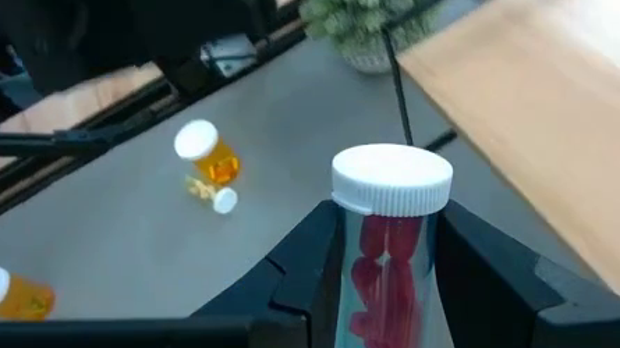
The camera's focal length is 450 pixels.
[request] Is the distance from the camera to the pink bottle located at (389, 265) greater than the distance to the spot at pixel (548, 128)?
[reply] No.
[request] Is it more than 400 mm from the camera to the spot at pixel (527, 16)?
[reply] No.
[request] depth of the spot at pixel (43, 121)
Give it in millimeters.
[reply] 660 mm.
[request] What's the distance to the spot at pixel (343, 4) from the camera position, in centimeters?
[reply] 44.4 cm.
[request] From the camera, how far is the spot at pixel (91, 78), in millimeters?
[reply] 148 mm.
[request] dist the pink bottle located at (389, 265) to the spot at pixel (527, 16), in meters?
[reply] 0.294 m.
